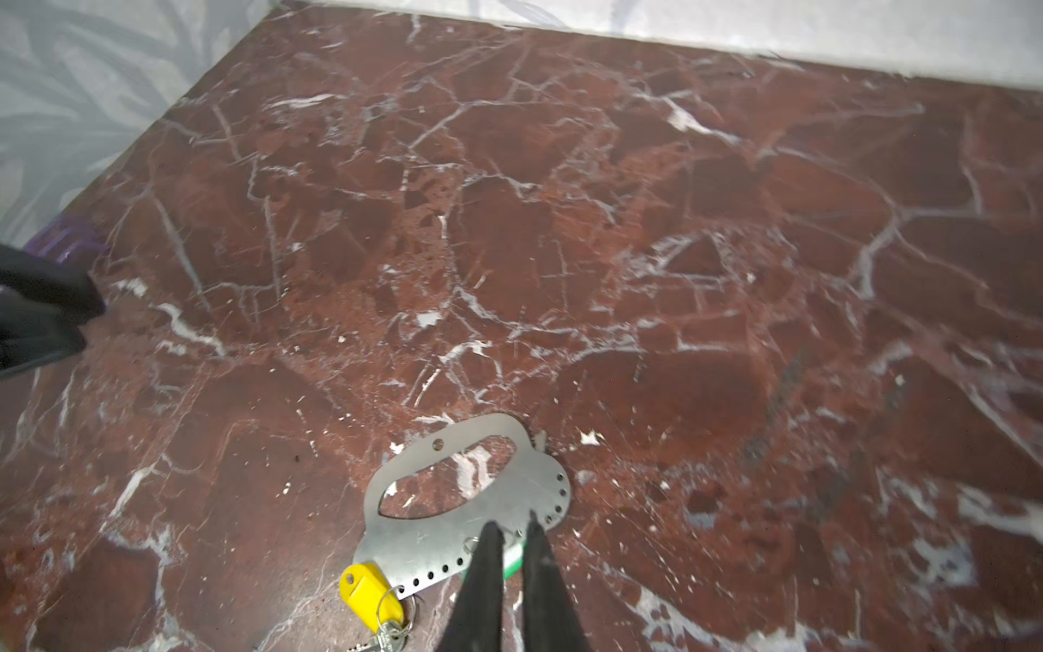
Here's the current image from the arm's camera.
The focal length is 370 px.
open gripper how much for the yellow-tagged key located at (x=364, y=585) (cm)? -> About 2.6 cm
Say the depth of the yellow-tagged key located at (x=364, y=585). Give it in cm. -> About 23.3 cm
